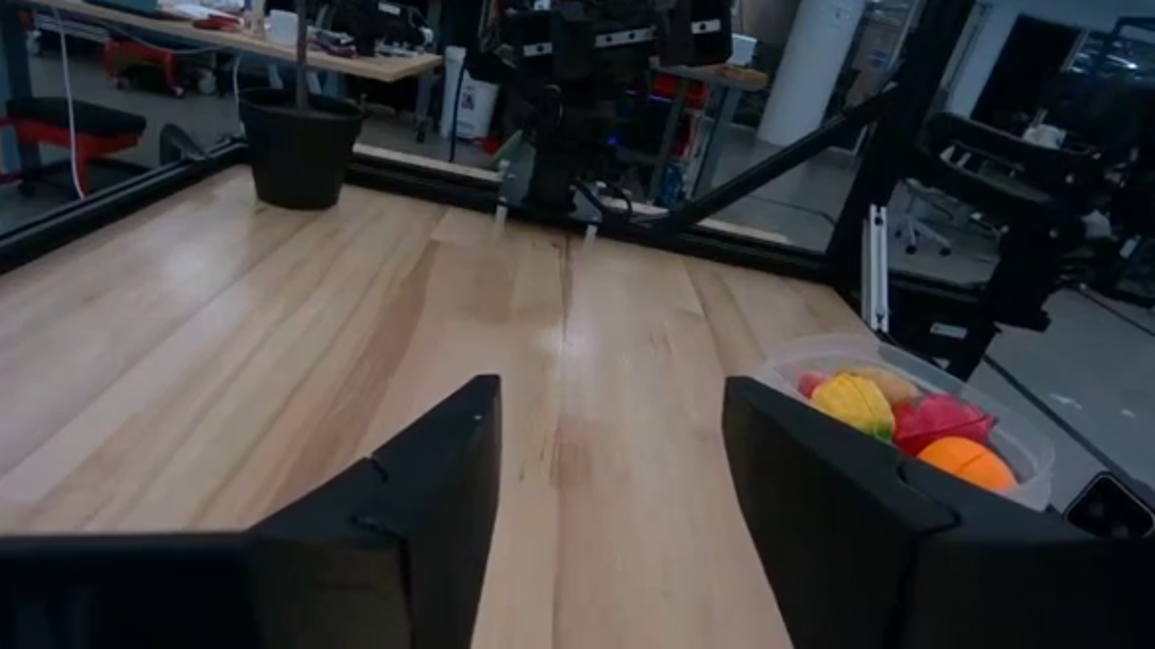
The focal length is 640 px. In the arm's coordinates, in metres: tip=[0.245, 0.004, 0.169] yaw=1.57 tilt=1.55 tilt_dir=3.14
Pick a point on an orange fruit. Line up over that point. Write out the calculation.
Orange fruit: pixel (956, 454)
Spot straight below the gripper: below the image
Error right in the image ≈ 0.267 m
Error up in the image ≈ 0.233 m
Image right, in the arm's axes = (cos(yaw), sin(yaw)) = (cos(1.57), sin(1.57)) = (0.001, 1.000)
Image up, in the arm's axes = (-sin(yaw), cos(yaw)) = (-1.000, 0.001)
Move = error right * image right + error up * image up = 0.267 * (0.001, 1.000) + 0.233 * (-1.000, 0.001) = (-0.233, 0.267) m
New position = tip + move = (0.245, 0.004) + (-0.233, 0.267) = (0.012, 0.271) m
Length of the move = sqrt((-0.233)^2 + 0.267^2) = 0.354 m
Lined up to begin with (within 0.02 m)? 0.354 >= 0.02, so no
